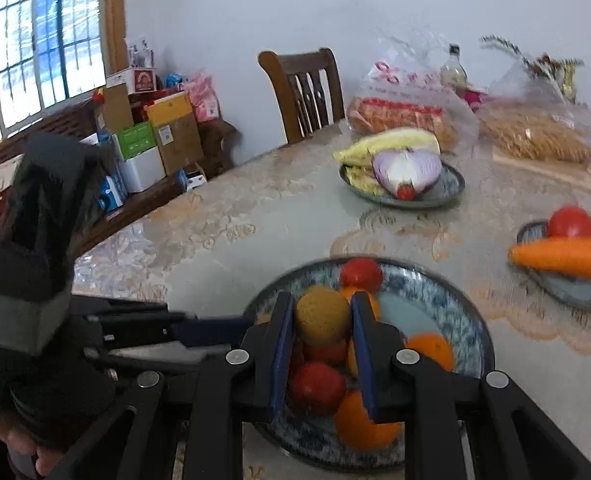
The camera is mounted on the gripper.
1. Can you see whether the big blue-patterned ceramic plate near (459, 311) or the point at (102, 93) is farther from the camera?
The point at (102, 93)
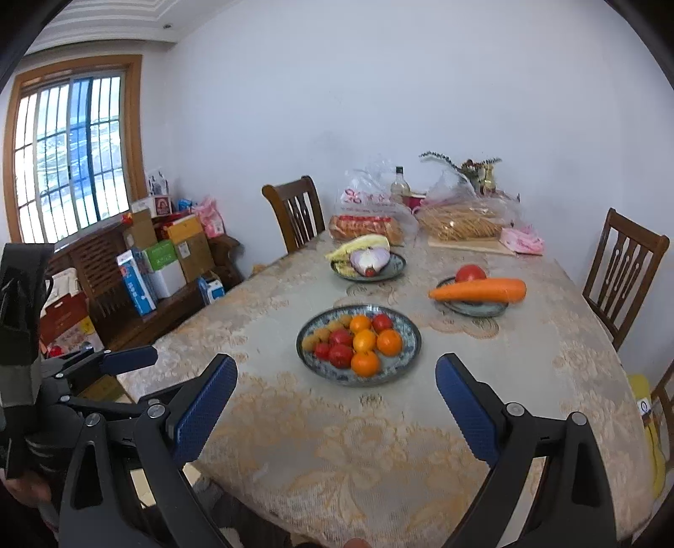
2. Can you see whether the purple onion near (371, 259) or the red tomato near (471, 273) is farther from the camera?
The purple onion
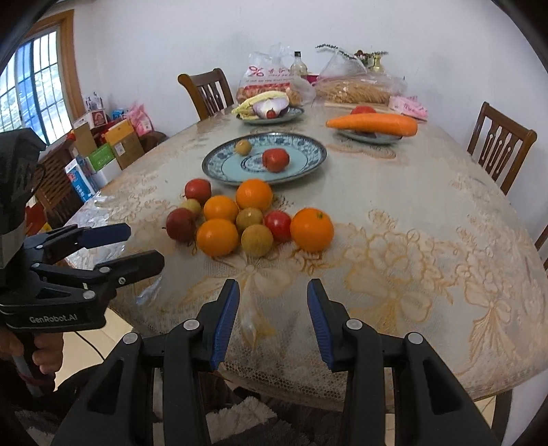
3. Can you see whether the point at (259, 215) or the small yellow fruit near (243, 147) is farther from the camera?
The small yellow fruit near (243, 147)
